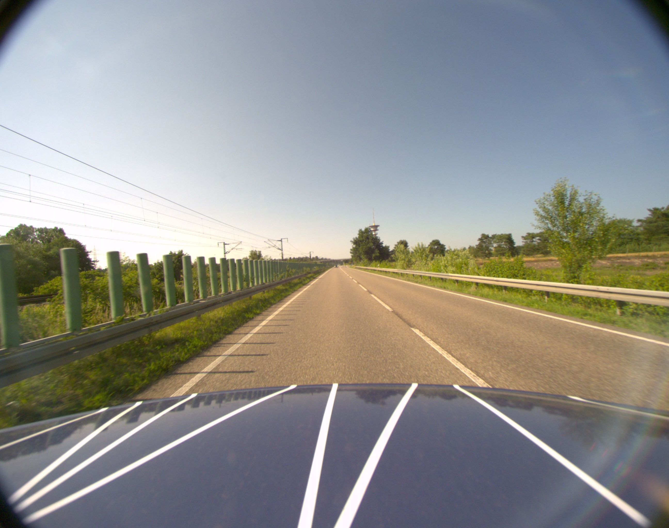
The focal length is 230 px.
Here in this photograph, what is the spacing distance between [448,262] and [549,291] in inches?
459

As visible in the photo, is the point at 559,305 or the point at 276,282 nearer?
the point at 559,305

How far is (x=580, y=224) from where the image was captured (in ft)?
28.8

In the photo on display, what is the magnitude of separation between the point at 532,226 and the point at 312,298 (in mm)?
10453

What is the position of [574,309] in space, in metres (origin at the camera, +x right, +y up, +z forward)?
(7.27, -1.31, 7.14)

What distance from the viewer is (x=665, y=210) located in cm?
7229

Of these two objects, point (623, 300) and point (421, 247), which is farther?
point (421, 247)

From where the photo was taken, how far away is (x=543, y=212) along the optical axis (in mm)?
9366

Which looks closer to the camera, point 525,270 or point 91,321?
point 91,321

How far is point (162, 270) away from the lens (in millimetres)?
5261

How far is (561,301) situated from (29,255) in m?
111

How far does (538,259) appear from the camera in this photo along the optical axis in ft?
201

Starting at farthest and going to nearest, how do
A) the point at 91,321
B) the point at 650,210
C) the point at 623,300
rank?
the point at 650,210
the point at 91,321
the point at 623,300

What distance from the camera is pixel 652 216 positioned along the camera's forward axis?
73.7m

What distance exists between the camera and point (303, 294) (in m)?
13.5

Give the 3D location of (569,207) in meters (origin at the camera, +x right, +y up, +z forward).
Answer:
(9.26, 2.34, 9.31)

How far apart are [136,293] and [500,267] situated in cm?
1530

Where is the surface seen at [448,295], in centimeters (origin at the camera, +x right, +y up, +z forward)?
(521, -135, 1085)

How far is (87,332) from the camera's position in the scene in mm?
6356

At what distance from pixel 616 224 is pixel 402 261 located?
24.3 meters

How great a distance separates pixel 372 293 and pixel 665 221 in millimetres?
114886

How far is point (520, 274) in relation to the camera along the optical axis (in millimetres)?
11144

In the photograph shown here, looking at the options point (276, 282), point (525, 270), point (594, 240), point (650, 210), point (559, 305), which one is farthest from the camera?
point (650, 210)
